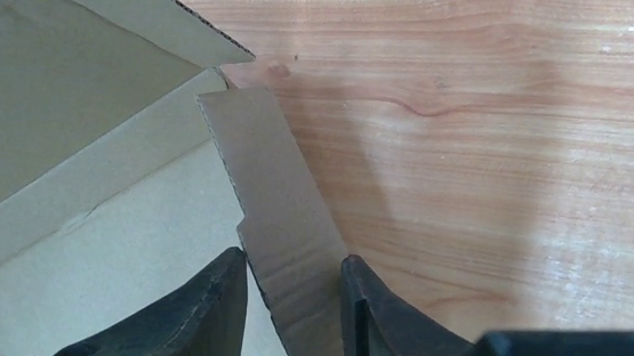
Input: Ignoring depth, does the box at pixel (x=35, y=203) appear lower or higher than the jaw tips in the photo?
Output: higher
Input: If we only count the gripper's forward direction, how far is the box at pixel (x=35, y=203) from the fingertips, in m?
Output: 0.05 meters
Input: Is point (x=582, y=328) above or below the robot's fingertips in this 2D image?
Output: below
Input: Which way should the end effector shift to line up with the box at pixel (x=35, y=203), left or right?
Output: left
